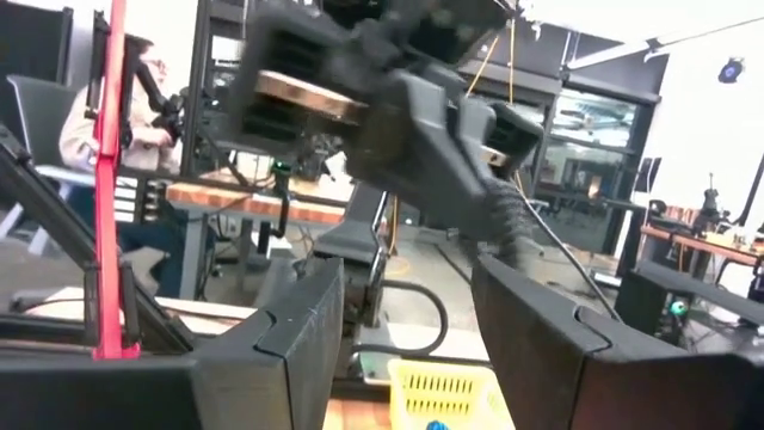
Input: Distance from the end of the fingers to the basket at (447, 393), please.
Output: Distance is 333mm.
